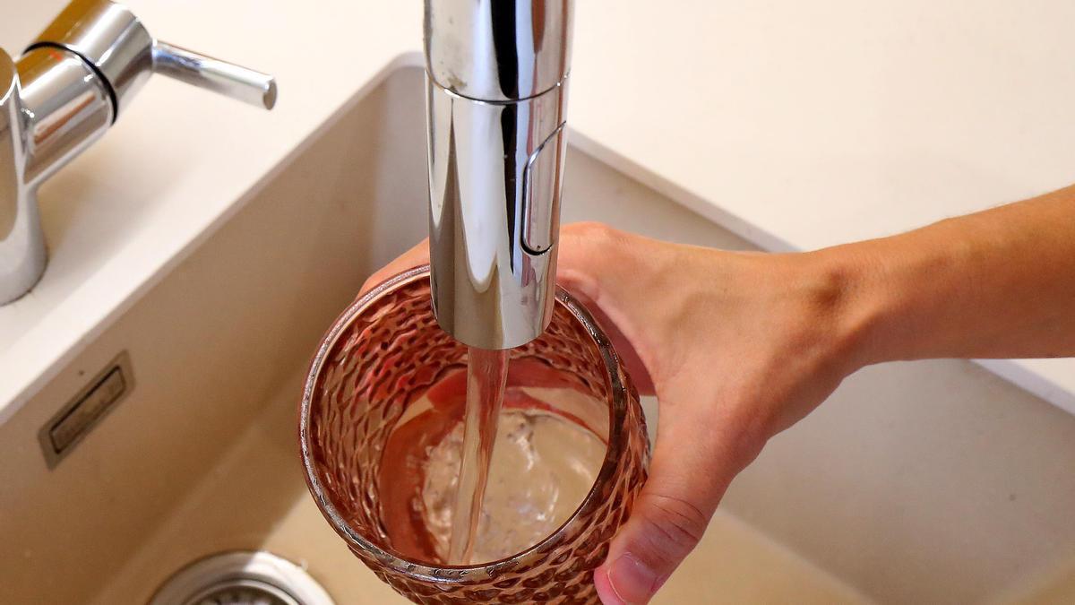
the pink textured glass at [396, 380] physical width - 95 mm
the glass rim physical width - 88 mm
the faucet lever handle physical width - 11 mm
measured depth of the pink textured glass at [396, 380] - 469 mm
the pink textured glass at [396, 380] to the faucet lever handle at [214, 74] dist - 125 mm
